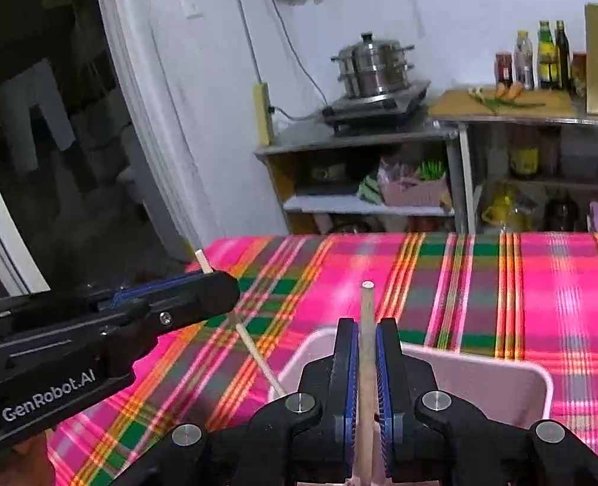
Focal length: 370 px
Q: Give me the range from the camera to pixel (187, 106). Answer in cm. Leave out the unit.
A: 108.9
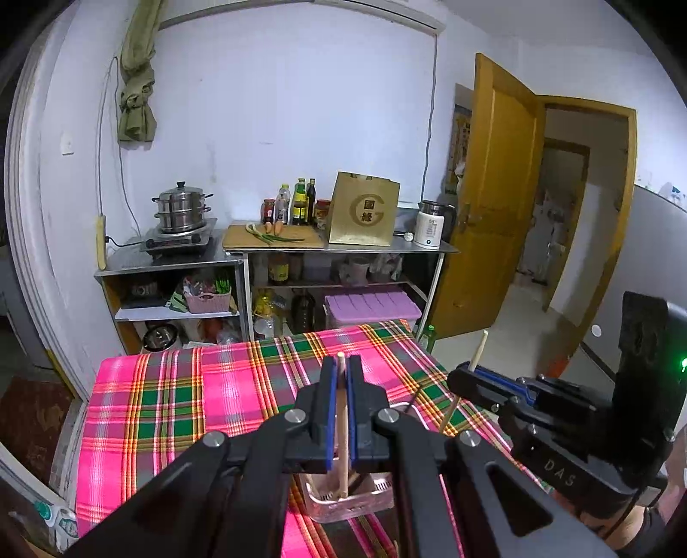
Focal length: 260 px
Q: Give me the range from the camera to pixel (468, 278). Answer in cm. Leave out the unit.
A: 160.6
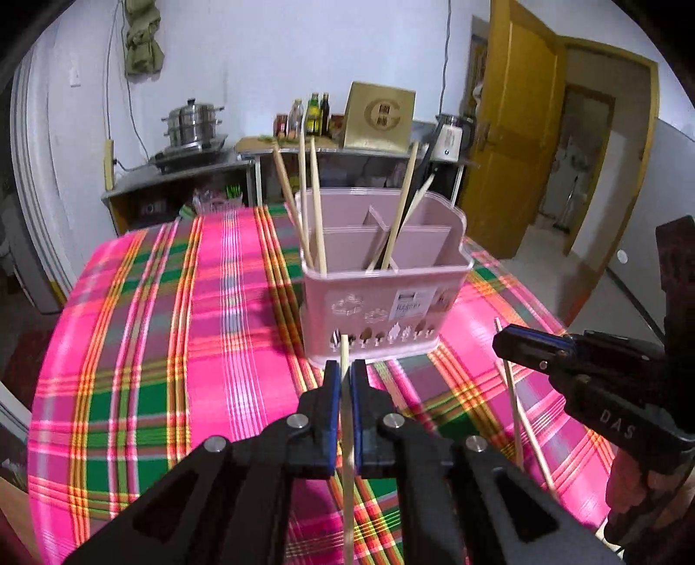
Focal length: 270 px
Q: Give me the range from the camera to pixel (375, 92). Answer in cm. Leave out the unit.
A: 85.8
